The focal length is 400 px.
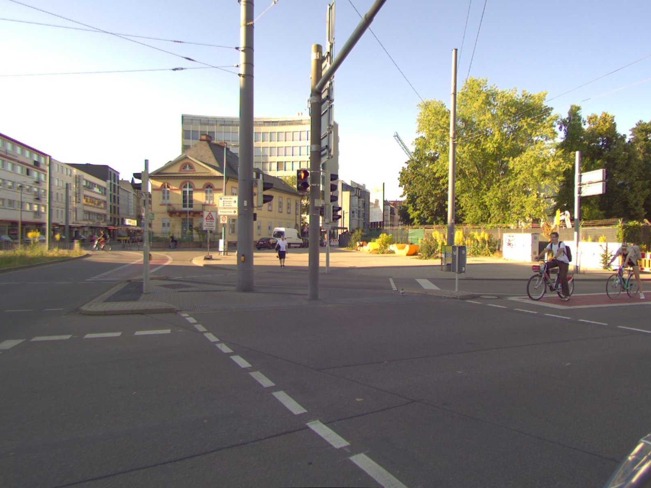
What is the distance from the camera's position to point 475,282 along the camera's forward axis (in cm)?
1497

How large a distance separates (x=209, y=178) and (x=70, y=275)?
127 feet

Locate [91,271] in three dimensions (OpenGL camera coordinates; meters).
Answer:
(-9.77, -1.10, -16.95)

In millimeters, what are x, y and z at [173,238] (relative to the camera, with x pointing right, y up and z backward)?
(-16567, 524, -44242)

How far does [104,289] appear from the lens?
11.5 m

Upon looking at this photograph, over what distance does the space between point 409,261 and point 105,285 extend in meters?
18.0

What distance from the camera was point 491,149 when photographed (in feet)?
160

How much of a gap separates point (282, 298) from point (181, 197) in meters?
46.6

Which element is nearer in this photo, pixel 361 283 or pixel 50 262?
pixel 361 283

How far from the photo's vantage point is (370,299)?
996 cm

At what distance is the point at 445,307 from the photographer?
28.9 feet

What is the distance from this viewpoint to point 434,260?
2568 centimetres

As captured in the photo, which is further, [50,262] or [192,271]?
[50,262]

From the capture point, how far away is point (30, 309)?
26.3ft

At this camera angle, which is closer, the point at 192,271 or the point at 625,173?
the point at 192,271

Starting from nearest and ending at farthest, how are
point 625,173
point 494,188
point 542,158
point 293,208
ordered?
point 542,158, point 494,188, point 625,173, point 293,208

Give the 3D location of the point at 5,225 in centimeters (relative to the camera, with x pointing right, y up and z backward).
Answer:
(-4891, 272, -6225)

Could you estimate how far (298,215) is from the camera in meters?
75.2

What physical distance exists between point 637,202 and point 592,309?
55.2 metres

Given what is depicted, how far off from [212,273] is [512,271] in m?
13.8

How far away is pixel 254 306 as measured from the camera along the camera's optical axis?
8744mm

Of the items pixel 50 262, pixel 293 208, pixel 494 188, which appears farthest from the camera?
pixel 293 208

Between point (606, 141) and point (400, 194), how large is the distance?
29.4 meters
